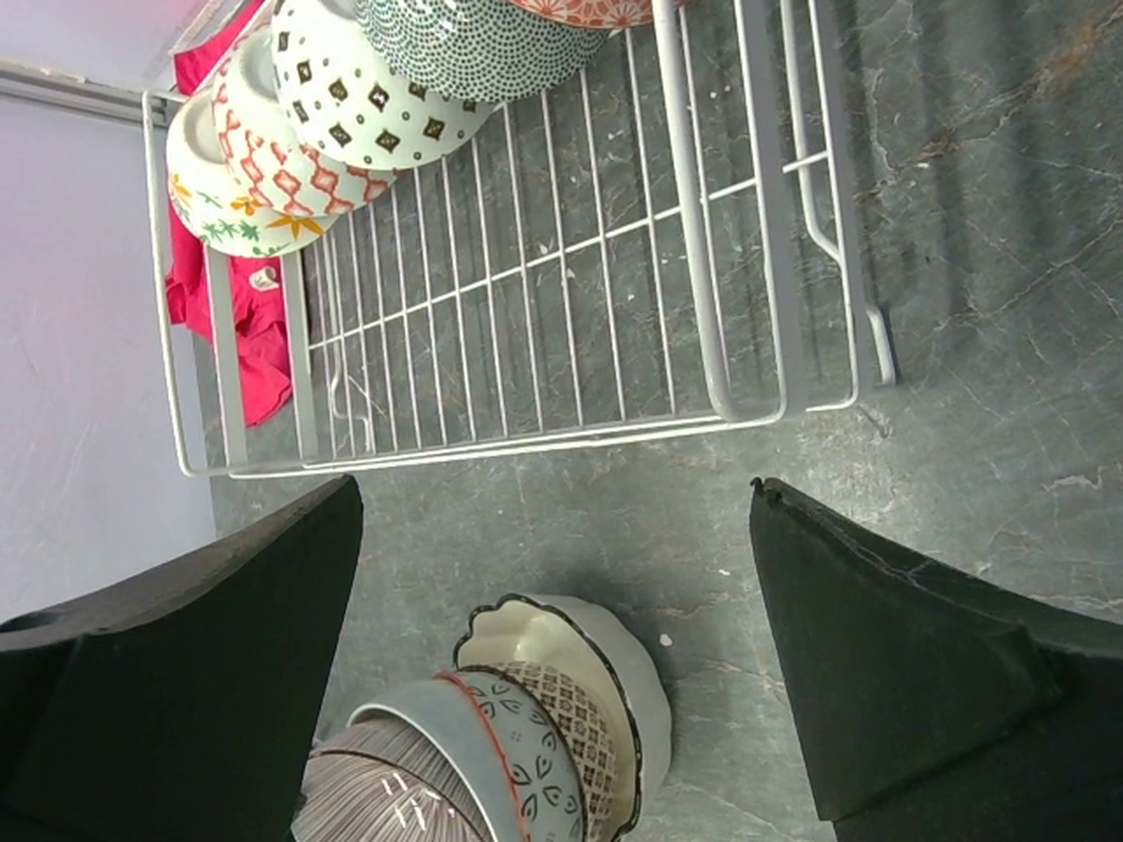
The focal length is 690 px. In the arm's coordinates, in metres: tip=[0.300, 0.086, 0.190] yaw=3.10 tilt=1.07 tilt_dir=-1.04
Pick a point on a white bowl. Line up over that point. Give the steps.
White bowl: pixel (299, 179)
Spot straight below the gripper: (864, 445)
Offset right in the image ≈ -0.259 m
Offset up in the image ≈ 0.135 m
Image right, in the arm's axes = (cos(yaw), sin(yaw)) = (cos(3.10), sin(3.10)) = (-0.999, 0.042)
Image up, in the arm's axes = (-sin(yaw), cos(yaw)) = (-0.042, -0.999)
Move = offset right × image right + offset up × image up = -0.259 × (-0.999, 0.042) + 0.135 × (-0.042, -0.999) = (0.253, -0.146) m
New position = tip + move = (0.300, 0.086) + (0.253, -0.146) = (0.553, -0.060) m
Distance to move = √(0.253² + (-0.146)²) = 0.292 m
Lined up before moving (within 0.02 m)? 0.292 ≥ 0.02, so no
